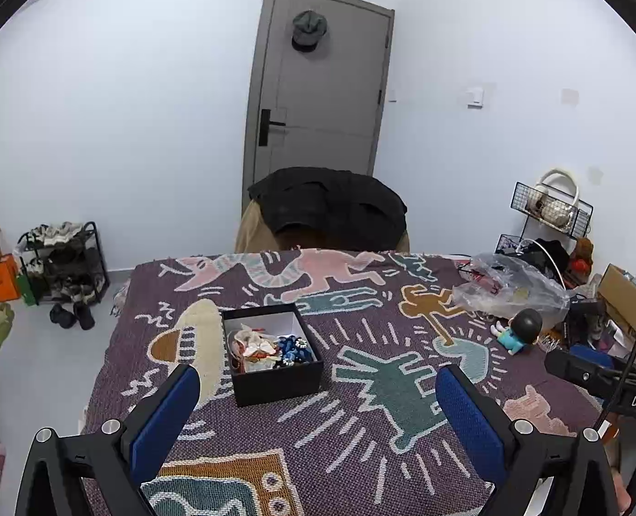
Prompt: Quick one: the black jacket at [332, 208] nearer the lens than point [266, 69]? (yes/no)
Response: Yes.

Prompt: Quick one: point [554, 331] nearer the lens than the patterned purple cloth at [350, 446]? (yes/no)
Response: No.

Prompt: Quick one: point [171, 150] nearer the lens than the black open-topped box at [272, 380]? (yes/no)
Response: No.

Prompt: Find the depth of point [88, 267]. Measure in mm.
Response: Somewhere near 1342 millimetres.

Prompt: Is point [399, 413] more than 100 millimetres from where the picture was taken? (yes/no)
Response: Yes.

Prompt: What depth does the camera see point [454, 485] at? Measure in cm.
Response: About 20.6 centimetres.

